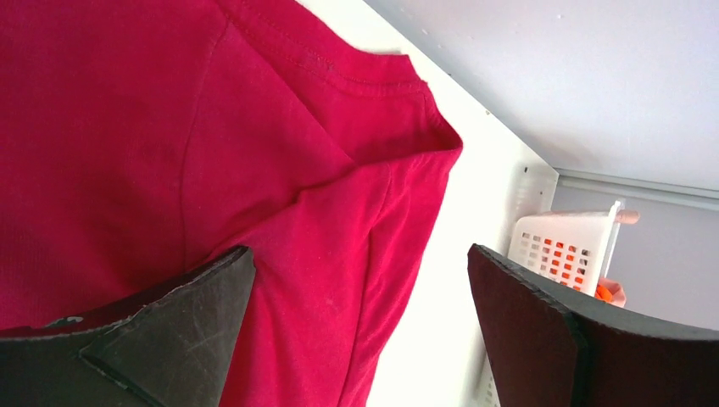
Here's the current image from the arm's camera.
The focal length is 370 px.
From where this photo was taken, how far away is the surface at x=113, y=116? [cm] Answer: roughly 11.3 centimetres
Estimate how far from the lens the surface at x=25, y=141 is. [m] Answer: roughly 0.099 metres
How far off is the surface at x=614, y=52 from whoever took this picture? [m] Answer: roughly 0.224 metres
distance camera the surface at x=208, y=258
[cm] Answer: roughly 14.0 centimetres
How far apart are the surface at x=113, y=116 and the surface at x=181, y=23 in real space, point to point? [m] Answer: roughly 0.039 metres
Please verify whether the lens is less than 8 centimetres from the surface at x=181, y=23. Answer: no
